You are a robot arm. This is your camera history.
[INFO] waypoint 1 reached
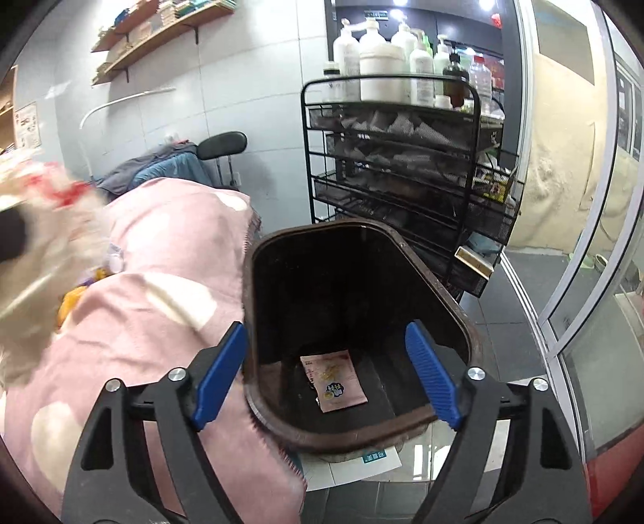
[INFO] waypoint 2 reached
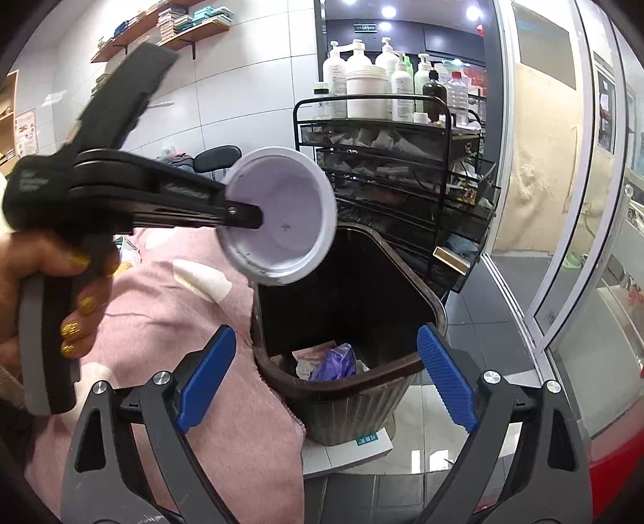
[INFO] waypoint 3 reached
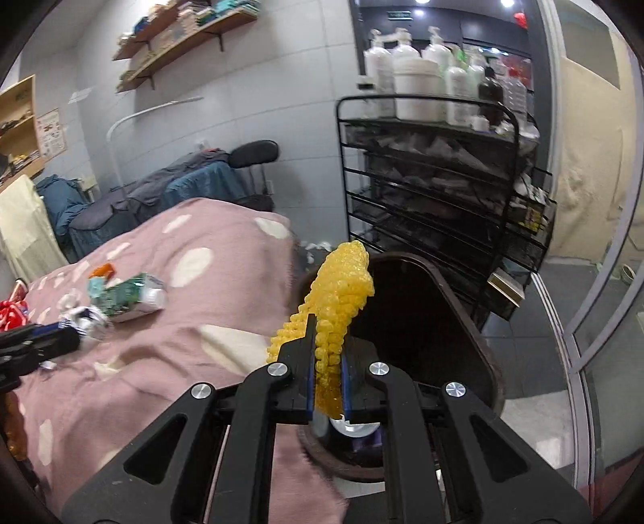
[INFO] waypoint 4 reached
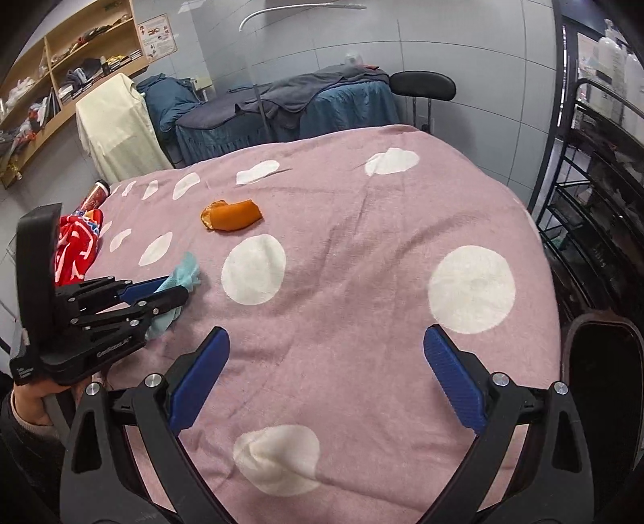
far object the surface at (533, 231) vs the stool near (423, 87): stool near (423, 87)
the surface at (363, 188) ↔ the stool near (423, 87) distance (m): 0.958
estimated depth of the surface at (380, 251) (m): 0.196
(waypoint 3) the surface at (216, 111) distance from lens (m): 1.179
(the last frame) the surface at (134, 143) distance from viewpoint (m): 1.027
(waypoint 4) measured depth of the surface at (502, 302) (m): 0.138
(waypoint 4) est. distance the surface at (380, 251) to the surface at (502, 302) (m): 0.103
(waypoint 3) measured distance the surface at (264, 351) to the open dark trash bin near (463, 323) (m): 0.222
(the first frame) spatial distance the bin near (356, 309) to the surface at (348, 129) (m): 0.419
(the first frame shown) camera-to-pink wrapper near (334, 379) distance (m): 0.452
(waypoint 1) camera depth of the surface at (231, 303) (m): 0.200
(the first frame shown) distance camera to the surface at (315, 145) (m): 1.163
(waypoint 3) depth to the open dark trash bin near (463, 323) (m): 0.254
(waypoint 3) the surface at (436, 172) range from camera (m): 0.480
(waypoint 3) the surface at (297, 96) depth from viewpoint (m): 1.042
